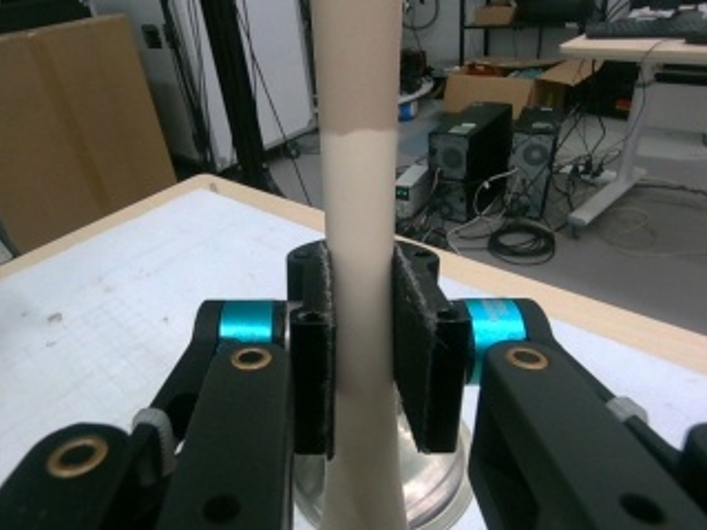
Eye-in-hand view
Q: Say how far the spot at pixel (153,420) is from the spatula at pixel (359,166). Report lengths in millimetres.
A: 53
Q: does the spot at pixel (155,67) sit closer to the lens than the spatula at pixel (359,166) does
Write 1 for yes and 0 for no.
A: 0
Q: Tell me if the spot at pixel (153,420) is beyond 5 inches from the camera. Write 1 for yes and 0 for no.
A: 0
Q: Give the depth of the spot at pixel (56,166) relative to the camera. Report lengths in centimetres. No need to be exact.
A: 182
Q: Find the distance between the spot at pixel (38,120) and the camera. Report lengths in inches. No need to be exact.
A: 68
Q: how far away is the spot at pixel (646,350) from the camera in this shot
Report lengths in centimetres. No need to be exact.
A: 45
